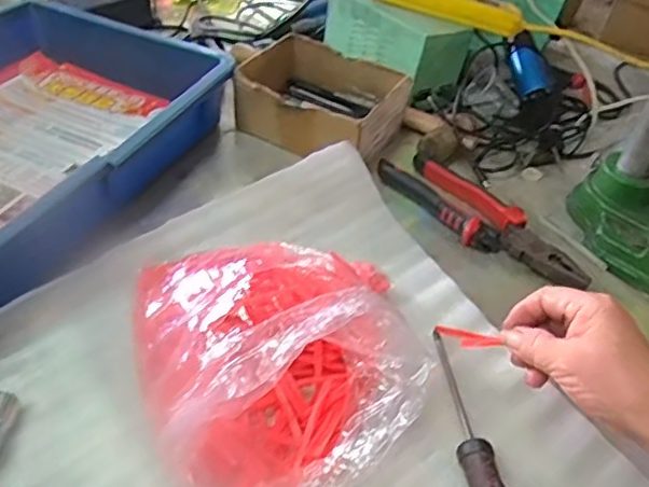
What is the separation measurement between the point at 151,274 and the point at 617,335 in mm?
328

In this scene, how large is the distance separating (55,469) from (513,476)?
29.8 cm

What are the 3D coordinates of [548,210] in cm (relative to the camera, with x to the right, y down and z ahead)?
(23.2, -3.4, 64.4)

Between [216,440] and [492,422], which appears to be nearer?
[216,440]

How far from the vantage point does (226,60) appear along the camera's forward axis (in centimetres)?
65.7

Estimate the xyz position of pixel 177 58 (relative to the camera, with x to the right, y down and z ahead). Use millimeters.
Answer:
(-163, -205, 687)

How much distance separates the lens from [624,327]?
355mm

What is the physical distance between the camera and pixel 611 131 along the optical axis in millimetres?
778

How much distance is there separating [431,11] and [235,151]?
287 mm

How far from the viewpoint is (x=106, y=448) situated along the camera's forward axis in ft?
1.34

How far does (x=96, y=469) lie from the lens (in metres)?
0.40

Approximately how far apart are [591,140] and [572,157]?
85mm

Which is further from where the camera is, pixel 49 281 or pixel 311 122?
pixel 311 122

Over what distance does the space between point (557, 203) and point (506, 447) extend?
1.051 feet

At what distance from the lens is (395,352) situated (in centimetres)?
38.7

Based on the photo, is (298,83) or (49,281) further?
(298,83)

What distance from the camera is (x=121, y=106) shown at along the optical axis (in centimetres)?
70.8

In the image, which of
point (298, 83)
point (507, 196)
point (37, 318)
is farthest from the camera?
point (298, 83)

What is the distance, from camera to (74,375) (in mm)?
442

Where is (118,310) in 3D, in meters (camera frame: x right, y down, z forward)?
(-0.159, 0.052, 0.477)

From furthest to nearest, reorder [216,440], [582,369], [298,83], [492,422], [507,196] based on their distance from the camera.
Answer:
[298,83] > [507,196] > [492,422] > [216,440] > [582,369]

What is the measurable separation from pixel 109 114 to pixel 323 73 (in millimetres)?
248

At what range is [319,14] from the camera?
0.82 metres
